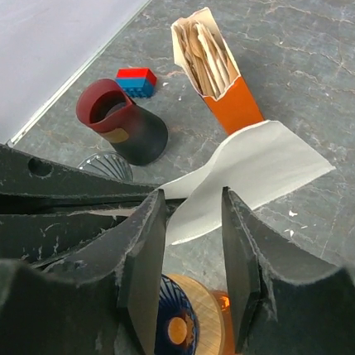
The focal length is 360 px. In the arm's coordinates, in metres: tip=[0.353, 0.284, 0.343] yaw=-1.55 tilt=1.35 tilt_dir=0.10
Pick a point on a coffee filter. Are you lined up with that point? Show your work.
Coffee filter: pixel (246, 165)
Spot straight below the gripper: (292, 282)
Error right in the picture ≈ 0.019 m (measured in the arm's xy plane; from this camera angle, the point appears left of the landing spot)
Error up in the picture ≈ 0.018 m
Picture right, in the arm's axes = (cos(yaw), sin(yaw)) = (cos(-1.55), sin(-1.55)) = (0.021, -1.000)
Picture up, in the arm's axes = (-sin(yaw), cos(yaw)) = (1.000, 0.021)
Move = error right × picture right + error up × picture up = 0.019 × (0.021, -1.000) + 0.018 × (1.000, 0.021) = (0.018, -0.019) m
New position = tip + move = (0.353, 0.284) + (0.018, -0.019) = (0.371, 0.265) m
Distance to move = √(0.018² + (-0.019)²) = 0.026 m
Lined up (within 0.02 m)? 0.026 ≥ 0.02, so no
